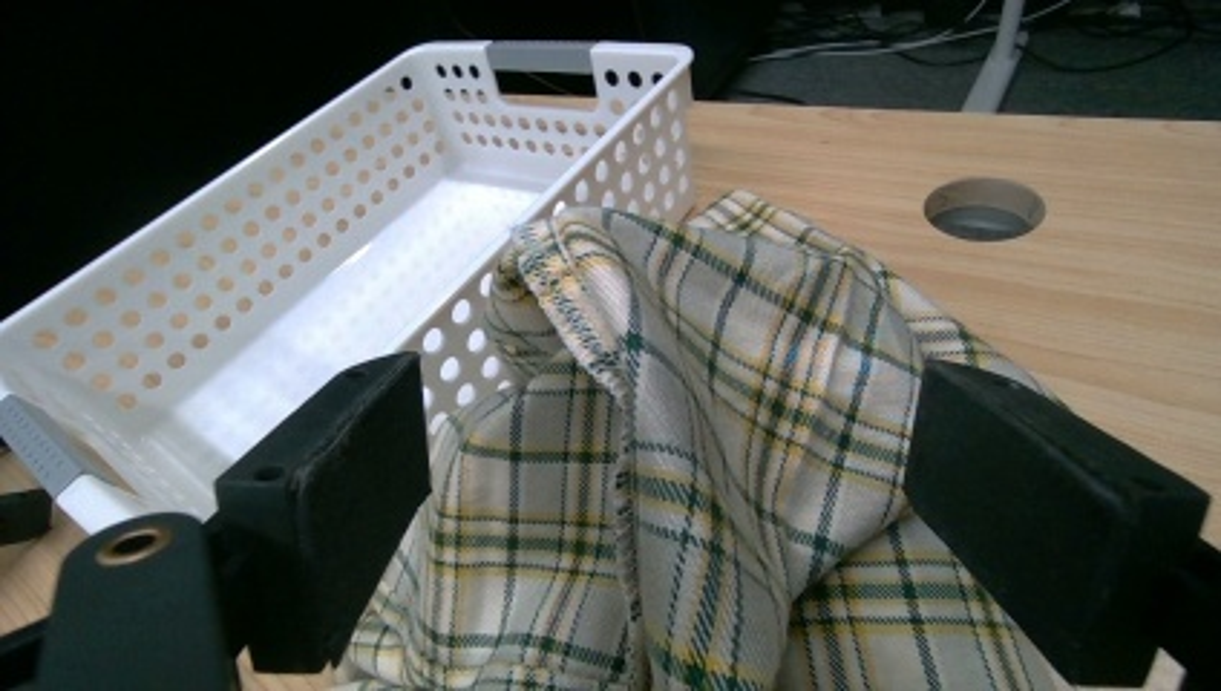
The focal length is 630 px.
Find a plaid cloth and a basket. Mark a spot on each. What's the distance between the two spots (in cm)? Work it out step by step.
Plaid cloth: at (666, 539), depth: about 8.1 cm
Basket: at (315, 266), depth: about 37.9 cm
Difference in the image plane: about 20.0 cm
Depth difference = 37.9 - 8.1 = 29.8 cm
Total distance = sqrt(difference in the image plane^2 + depth difference^2) = sqrt(20.0^2 + 29.8^2) = 35.9 cm
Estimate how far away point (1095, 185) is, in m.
0.286
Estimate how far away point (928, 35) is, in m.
1.629
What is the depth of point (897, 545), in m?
0.130
